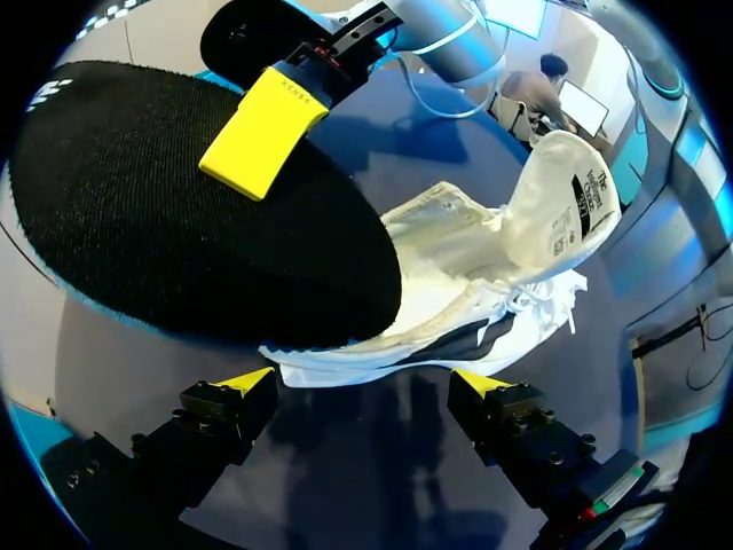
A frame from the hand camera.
**Question:** Could you check if the point at (408, 338) is closer to the camera than 200 mm?
**Answer:** Yep.

**Question:** The point at (454, 163) and the point at (518, 375): distance?
**Answer:** About 304 mm.

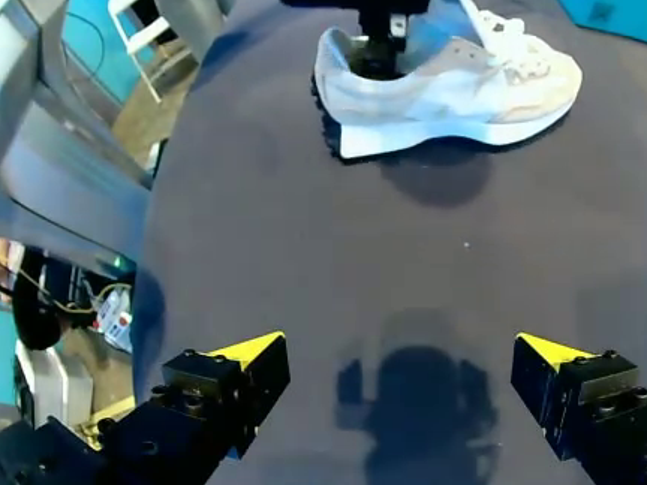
**Question:** Could you check if the point at (405, 98) is closer to the camera than 100 mm?
**Answer:** Nope.

**Question:** The point at (553, 192) and the point at (258, 210): distance?
**Answer:** About 307 mm.

